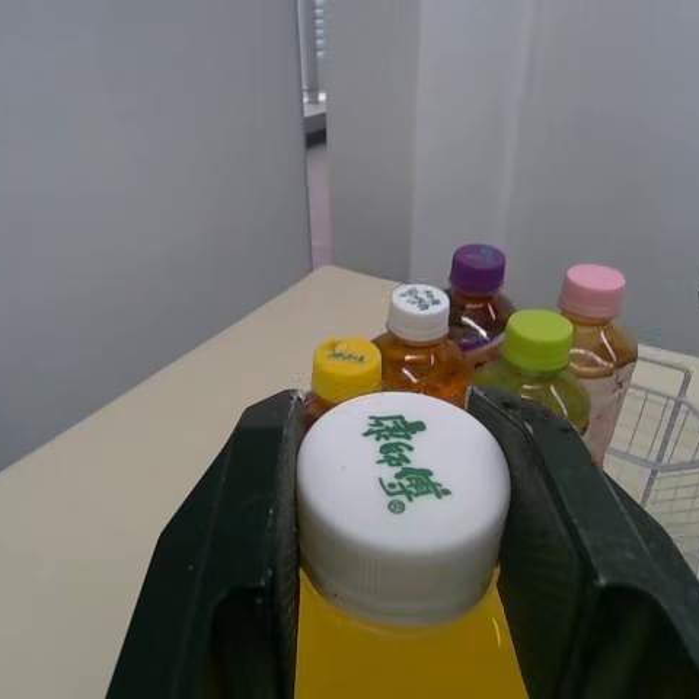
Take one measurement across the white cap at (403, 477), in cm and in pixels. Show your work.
Actual span ≈ 3.3 cm
Edge pixels: (403, 393), (403, 625)
Span in pixels = 625 - 393 = 232 px
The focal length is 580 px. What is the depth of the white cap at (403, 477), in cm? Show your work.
Depth = focal length · actual span / span in pixels = 580 · 3.3 / 232 = 8.2 cm
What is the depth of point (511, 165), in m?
1.114
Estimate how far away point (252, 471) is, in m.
0.070
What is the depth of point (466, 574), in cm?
7.4
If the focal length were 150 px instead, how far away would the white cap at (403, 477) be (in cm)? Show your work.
Depth = focal length · actual span / span in pixels = 150 · 3.3 / 232 = 2.1 cm
